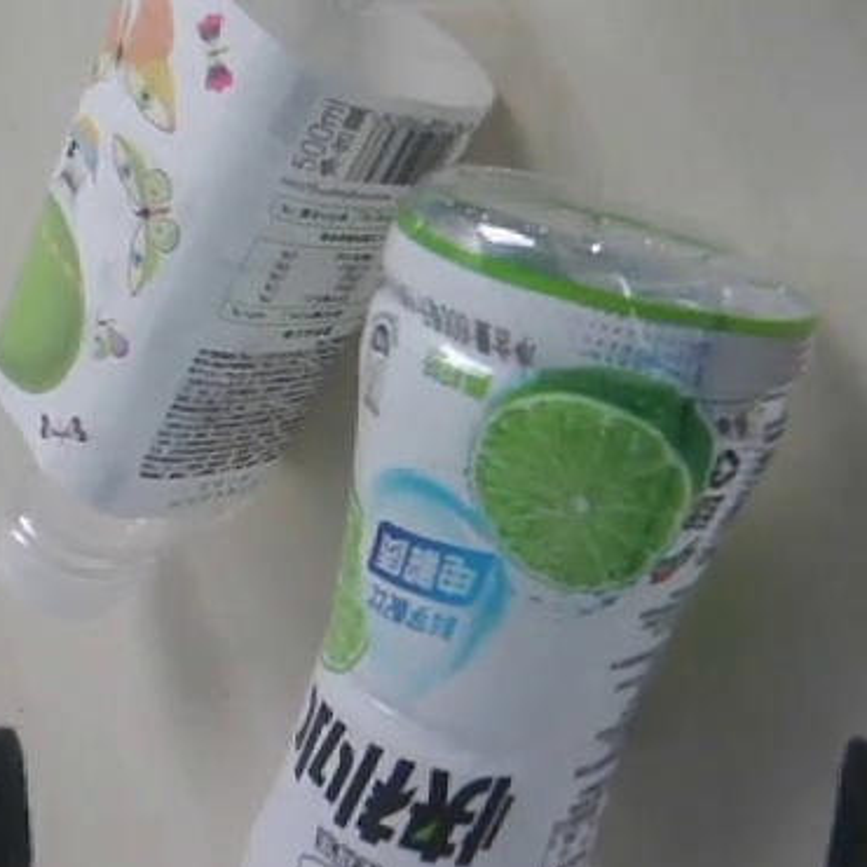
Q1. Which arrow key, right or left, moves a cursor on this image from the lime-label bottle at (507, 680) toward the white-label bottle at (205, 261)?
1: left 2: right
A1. 1

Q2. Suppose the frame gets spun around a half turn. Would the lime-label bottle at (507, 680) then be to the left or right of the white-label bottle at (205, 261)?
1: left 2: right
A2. 1

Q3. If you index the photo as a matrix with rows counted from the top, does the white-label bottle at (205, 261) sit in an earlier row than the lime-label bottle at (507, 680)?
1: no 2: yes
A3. 2

